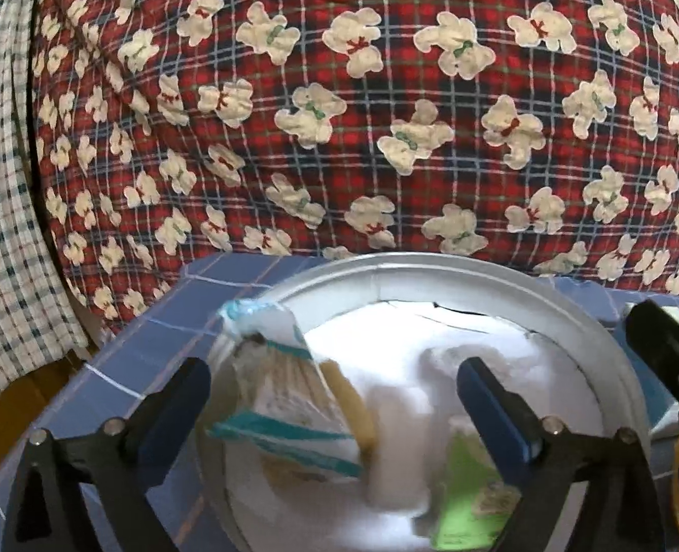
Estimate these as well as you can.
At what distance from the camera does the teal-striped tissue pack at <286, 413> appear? ~4.5 inches
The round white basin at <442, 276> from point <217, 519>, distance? ~10.1 inches
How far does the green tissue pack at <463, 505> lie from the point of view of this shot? ~4.1 inches
